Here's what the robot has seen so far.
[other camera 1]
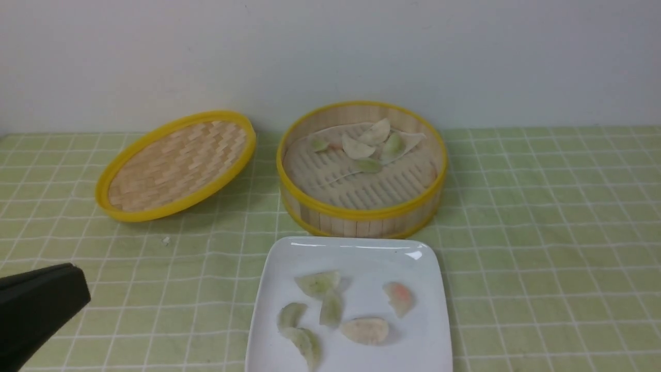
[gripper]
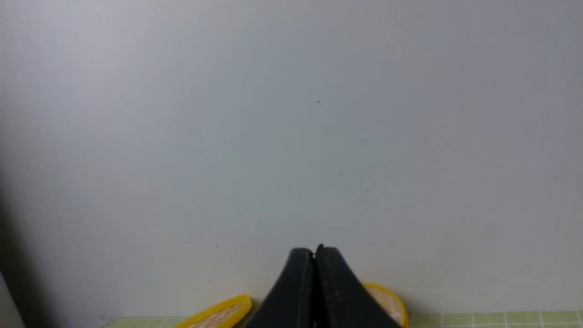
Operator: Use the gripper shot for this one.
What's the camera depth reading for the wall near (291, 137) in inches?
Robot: The camera is separated from the wall near (291, 137) by 27 inches.
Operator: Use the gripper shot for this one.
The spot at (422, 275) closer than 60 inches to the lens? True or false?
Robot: True.
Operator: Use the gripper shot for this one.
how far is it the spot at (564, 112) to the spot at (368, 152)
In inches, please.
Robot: The straight-line distance between the spot at (564, 112) and the spot at (368, 152) is 10 inches.
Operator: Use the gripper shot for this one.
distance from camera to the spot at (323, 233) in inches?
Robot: As far as I can tell, the spot at (323, 233) is 29 inches from the camera.
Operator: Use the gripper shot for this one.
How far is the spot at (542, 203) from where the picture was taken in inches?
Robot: The range from the camera to the spot at (542, 203) is 23 inches.
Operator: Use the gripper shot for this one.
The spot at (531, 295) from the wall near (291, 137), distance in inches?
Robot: In the real scene, the spot at (531, 295) and the wall near (291, 137) are separated by 18 inches, point to point.
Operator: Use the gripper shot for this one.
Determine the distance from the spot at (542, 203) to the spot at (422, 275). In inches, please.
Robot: Measured point to point, the spot at (542, 203) and the spot at (422, 275) are 9 inches apart.
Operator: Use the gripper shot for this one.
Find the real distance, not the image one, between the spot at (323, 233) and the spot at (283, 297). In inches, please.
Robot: A straight line from the spot at (323, 233) to the spot at (283, 297) would be 26 inches long.
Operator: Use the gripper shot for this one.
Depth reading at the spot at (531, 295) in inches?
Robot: The estimated depth of the spot at (531, 295) from the camera is 25 inches.
